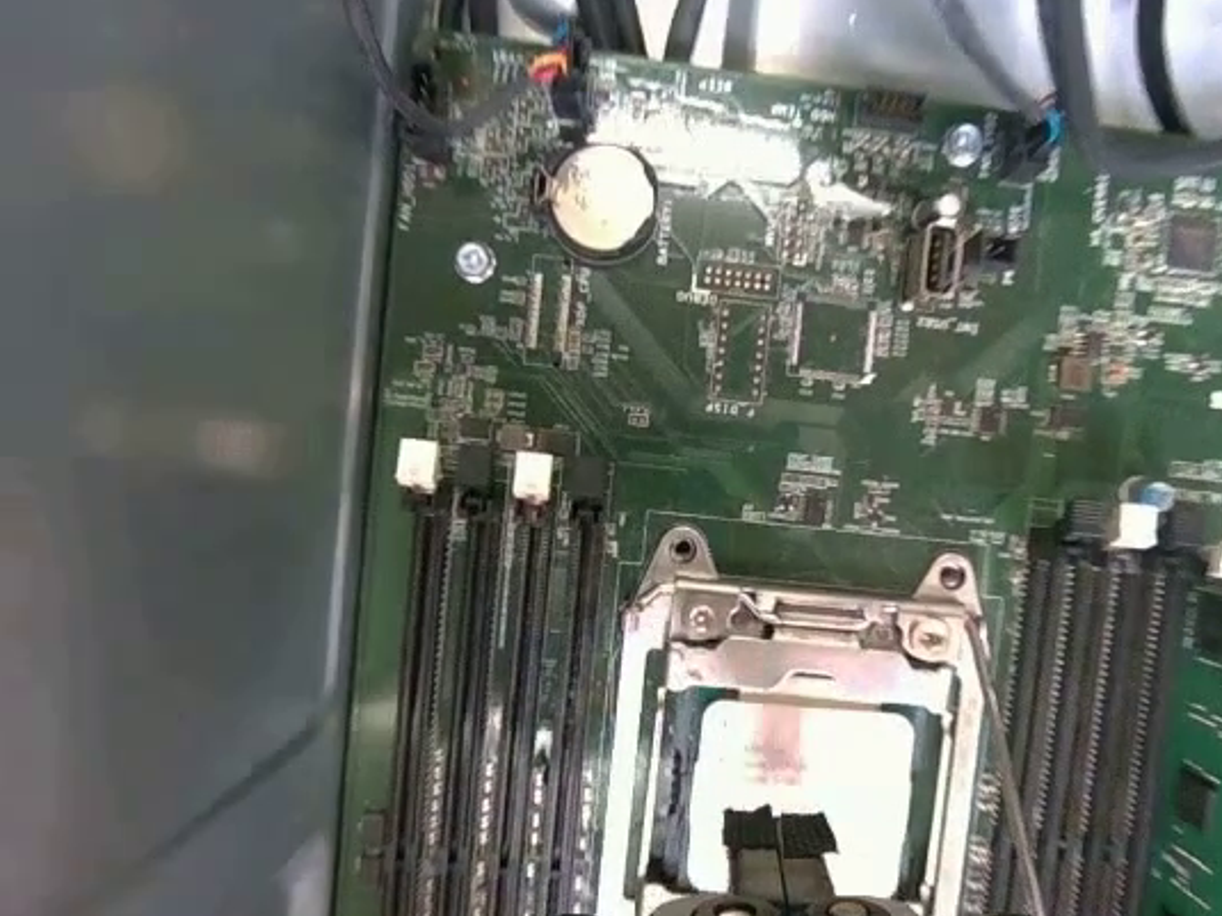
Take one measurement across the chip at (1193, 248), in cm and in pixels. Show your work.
Actual span ≈ 1.2 cm
Endpoints: (1193, 213), (1193, 270)
Span in the image = 270 - 213 = 57 px
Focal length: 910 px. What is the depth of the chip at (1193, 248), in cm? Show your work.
Distance = focal length × actual span / span in the image = 910 × 1.2 / 57 = 19.2 cm
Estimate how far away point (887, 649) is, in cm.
18.4
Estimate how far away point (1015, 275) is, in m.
0.189
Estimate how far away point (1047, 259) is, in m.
0.189
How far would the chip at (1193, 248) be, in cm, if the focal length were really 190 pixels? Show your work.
Distance = focal length × actual span / span in the image = 190 × 1.2 / 57 = 4.0 cm
